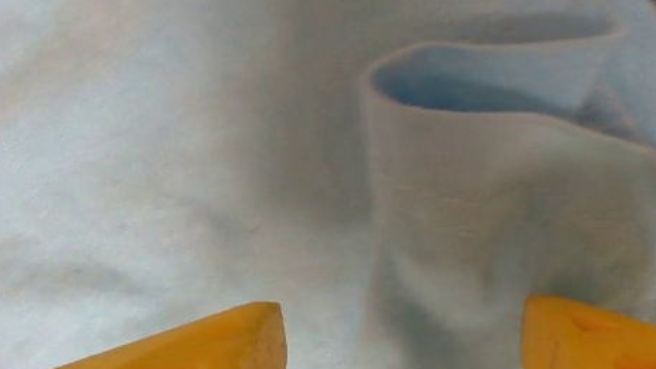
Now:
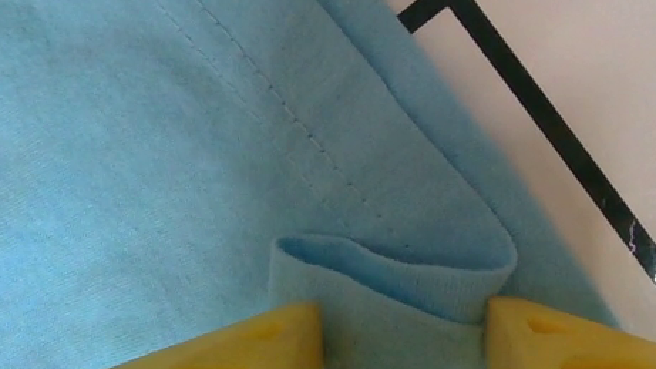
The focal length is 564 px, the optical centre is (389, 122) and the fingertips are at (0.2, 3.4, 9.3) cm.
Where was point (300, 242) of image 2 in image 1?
[399, 69]
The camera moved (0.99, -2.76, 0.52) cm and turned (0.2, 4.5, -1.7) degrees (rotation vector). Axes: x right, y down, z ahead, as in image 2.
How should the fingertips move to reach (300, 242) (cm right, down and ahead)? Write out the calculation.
Same point in image 1: (399, 69)
Lens distortion: small
Without the rotation = (399, 69) rotated by (-0.2, -4.5, 1.7) degrees = (356, 71)
Disparity in y = 71 - 242 = -171 px
Pixels from centre = 71 - 122 = -51 px
Depth = (focal length * move down - pixels from centre * move ahead) / disparity = (564 * (-2.76) - (-51) * 0.52) / (-171) = (-1556.64 - (-26.52)) / (-171) = -1530.12 / (-171) = 8.9 cm
Right of the camera = (x - centre x) * depth / focal length = (300 - 389) * 8.9 / 564 = -1.4 cm
Down from the camera = (y - centre y) * depth / focal length = (242 - 122) * 8.9 / 564 = 1.9 cm
From the fingertips = (right, down, depth) - fingertips = (-1.4, 1.9, 8.9) - (0.2, 3.4, 9.3) = (-1.6, -1.5, -0.4) cm
Would closing now pinch that exact spot? maybe
